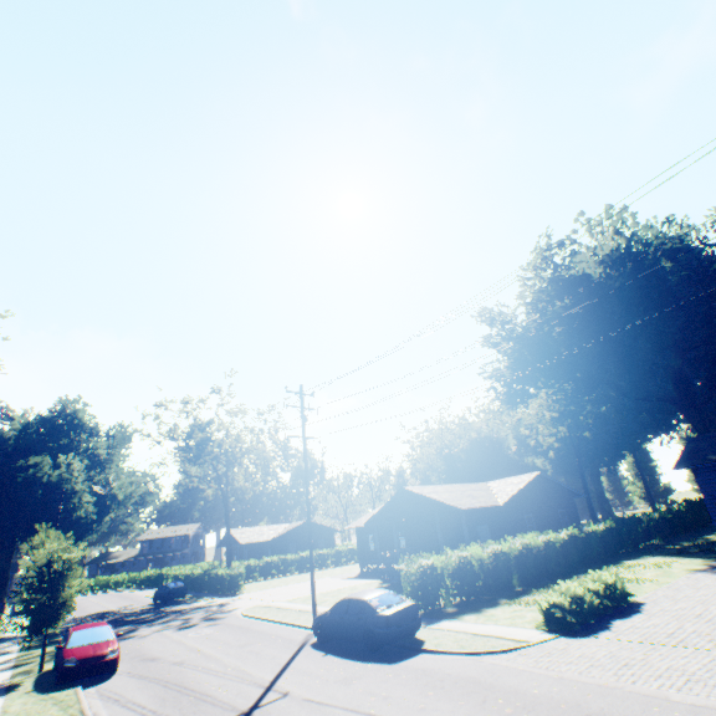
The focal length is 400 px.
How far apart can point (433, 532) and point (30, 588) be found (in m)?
28.3

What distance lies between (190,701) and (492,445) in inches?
2292

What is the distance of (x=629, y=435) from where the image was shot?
252ft

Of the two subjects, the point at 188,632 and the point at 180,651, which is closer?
the point at 180,651

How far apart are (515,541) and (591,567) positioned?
557 centimetres

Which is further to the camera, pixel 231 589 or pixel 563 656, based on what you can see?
pixel 231 589

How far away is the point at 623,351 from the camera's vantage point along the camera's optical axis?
129ft

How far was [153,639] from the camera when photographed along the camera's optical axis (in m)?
21.1

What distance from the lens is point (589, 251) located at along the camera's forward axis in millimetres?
44817

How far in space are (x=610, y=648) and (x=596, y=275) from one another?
130ft

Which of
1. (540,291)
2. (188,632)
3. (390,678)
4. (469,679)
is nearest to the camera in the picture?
(469,679)

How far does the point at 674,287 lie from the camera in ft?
125

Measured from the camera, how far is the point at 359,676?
11.6 metres

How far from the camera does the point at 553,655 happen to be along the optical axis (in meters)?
11.0

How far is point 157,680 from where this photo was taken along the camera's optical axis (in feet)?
45.6

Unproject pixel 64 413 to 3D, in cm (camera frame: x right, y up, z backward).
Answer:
(-4544, -860, -6230)

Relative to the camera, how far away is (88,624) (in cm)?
1701

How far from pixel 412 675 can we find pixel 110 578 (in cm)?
7729

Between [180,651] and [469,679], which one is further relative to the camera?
[180,651]

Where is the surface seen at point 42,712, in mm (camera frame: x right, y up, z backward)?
(-9205, -10392, -11860)

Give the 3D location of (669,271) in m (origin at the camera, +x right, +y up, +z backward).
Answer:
(29.91, 8.26, -37.68)

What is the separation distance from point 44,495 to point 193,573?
25.1 metres

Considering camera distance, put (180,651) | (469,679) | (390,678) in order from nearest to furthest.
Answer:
1. (469,679)
2. (390,678)
3. (180,651)
